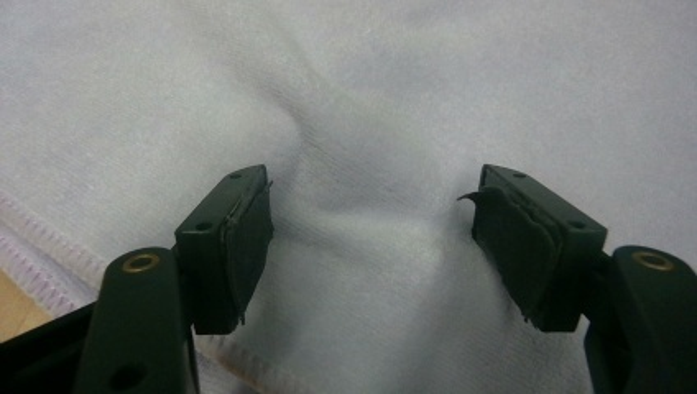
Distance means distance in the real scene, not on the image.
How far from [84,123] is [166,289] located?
0.123 m

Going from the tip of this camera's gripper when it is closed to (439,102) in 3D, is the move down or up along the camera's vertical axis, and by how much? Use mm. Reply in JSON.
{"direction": "up", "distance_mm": 43}

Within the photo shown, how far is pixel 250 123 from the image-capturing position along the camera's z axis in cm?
13.7

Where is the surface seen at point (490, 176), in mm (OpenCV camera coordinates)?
(39, -5, 96)

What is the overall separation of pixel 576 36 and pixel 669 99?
5.0cm

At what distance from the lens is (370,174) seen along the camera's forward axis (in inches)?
4.47

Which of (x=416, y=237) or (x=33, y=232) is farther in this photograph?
(x=33, y=232)

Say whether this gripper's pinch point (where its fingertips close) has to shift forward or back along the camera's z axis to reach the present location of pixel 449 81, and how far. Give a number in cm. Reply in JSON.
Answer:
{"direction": "forward", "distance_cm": 3.4}

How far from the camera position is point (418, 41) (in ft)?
0.531

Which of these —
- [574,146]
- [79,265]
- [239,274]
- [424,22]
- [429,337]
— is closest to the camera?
[239,274]

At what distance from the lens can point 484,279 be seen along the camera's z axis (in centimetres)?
10.2

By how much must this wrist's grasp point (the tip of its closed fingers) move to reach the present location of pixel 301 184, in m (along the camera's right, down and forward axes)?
(-0.025, -0.010, 0.002)

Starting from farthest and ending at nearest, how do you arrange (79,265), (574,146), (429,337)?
(574,146) > (79,265) > (429,337)

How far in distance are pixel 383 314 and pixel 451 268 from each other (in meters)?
0.024

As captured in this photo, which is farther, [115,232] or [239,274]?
[115,232]

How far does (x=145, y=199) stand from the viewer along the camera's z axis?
12.0cm

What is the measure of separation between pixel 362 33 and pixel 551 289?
0.136m

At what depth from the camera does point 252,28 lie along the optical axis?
15.5 centimetres

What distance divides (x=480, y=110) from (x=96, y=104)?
158mm

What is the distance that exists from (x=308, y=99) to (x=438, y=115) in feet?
0.162

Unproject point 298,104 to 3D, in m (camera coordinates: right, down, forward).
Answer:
(-0.019, -0.036, 0.138)

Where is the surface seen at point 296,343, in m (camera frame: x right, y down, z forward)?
(-0.013, 0.039, 0.095)

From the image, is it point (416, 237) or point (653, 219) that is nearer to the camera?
point (416, 237)

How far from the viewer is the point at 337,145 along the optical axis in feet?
0.384

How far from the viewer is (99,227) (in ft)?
0.414

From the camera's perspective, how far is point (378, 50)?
0.160 m

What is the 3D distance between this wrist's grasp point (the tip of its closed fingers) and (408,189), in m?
0.012
